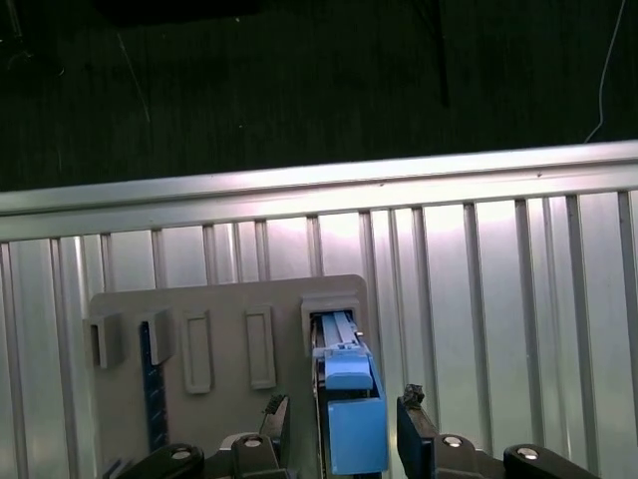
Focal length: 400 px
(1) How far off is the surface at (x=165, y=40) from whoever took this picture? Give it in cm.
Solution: 109.0 cm
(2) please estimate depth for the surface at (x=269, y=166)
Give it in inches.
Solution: 43.0 in
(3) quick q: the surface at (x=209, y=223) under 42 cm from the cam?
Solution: Yep
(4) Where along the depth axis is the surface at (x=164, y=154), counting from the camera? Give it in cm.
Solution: 109.4 cm
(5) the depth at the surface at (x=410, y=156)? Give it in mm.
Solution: 1086 mm
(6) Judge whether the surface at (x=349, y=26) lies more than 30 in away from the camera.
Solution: Yep
